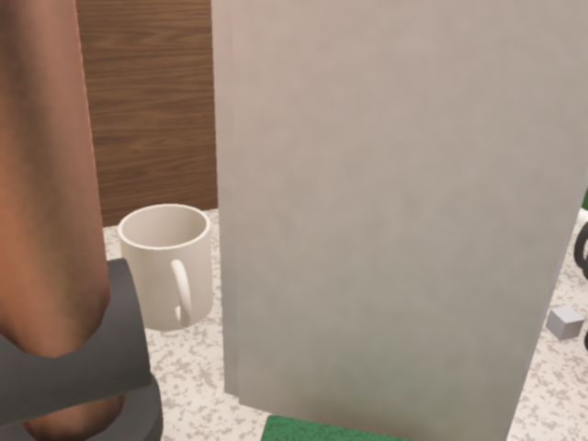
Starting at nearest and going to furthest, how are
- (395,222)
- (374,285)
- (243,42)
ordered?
(243,42)
(395,222)
(374,285)

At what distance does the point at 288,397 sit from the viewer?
1.457 ft

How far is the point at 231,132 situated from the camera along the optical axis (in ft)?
1.17

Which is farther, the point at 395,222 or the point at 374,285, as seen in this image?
the point at 374,285

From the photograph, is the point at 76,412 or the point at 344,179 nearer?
the point at 344,179

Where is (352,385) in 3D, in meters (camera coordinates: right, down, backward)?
(0.043, 0.120, -0.417)

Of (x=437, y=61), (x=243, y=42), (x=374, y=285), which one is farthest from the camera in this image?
(x=374, y=285)

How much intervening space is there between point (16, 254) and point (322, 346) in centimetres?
21.5

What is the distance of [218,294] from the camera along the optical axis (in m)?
0.59

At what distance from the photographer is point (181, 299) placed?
486mm

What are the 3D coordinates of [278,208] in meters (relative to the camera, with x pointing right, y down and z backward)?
(-0.010, -0.008, -0.367)

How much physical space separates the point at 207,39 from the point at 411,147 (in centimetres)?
51.9

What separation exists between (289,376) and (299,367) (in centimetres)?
1.3

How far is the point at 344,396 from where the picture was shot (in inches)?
16.72

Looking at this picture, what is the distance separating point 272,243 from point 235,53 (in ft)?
0.41

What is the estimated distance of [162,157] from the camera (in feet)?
2.67

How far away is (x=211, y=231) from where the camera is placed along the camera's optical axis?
703mm

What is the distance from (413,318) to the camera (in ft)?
1.22

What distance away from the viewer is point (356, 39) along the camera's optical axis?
302 mm

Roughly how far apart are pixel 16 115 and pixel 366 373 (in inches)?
11.16

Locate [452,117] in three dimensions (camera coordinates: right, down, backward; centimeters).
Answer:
(8.4, -5.5, -30.5)

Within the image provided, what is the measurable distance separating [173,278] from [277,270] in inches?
6.24

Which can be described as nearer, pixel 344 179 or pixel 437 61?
pixel 437 61
